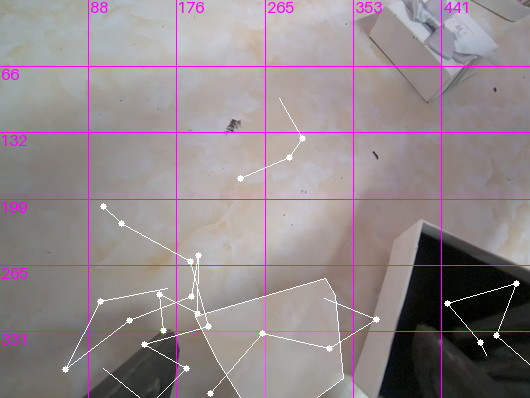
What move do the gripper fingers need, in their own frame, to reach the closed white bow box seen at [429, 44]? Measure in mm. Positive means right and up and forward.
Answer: (+103, +105, +154)
